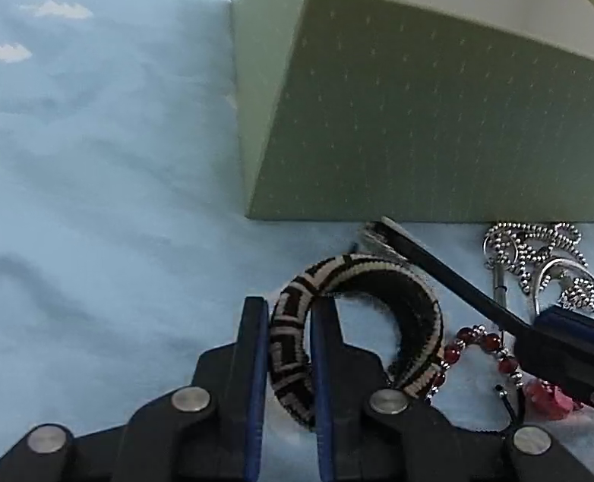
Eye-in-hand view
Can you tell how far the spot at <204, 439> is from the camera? 0.077m
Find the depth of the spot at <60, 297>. 0.151m
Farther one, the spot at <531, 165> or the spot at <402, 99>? the spot at <531, 165>
